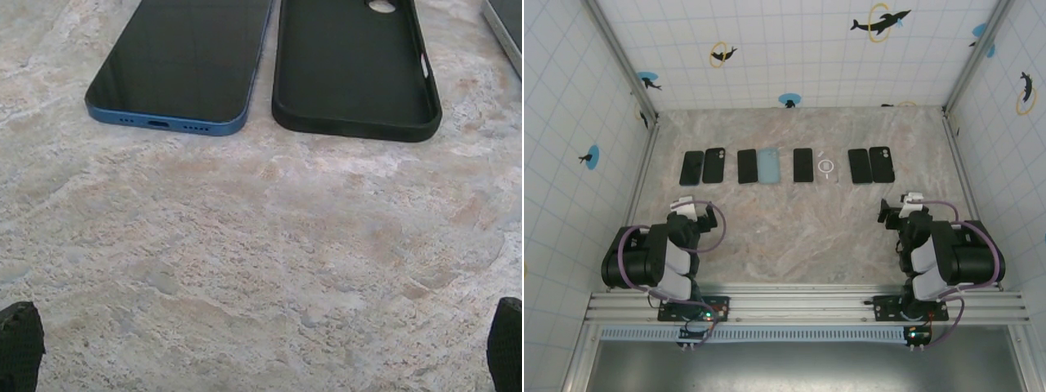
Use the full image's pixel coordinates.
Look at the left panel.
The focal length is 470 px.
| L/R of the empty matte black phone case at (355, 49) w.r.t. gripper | right |
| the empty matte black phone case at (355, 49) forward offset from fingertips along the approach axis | 16.8 cm |
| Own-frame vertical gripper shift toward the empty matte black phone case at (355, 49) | up |
